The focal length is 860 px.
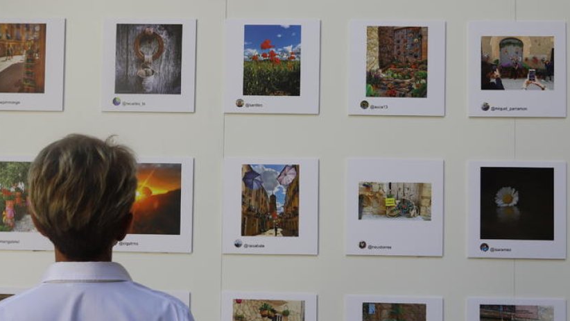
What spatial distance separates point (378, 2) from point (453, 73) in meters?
0.39

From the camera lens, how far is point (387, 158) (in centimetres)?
322

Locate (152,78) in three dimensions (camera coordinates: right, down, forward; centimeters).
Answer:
(-50, -31, 327)

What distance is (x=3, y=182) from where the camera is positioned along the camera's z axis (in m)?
3.29

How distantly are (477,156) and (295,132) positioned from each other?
69 cm

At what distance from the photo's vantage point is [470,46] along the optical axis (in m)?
3.22

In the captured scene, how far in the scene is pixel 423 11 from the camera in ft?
10.6

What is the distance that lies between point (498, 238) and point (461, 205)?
0.18m

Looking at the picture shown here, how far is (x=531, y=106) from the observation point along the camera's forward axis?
3.20m

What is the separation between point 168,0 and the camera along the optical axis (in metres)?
3.29

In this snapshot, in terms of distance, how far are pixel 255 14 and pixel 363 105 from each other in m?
0.54

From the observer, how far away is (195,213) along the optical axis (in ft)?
10.6

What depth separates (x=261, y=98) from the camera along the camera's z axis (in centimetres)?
324

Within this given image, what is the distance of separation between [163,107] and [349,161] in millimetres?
728

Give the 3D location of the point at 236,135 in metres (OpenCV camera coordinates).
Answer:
(-0.18, -0.10, 3.25)

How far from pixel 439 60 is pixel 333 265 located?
0.87 metres

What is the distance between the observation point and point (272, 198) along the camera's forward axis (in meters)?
3.23

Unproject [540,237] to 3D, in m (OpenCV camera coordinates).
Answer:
(0.94, 0.28, 3.18)
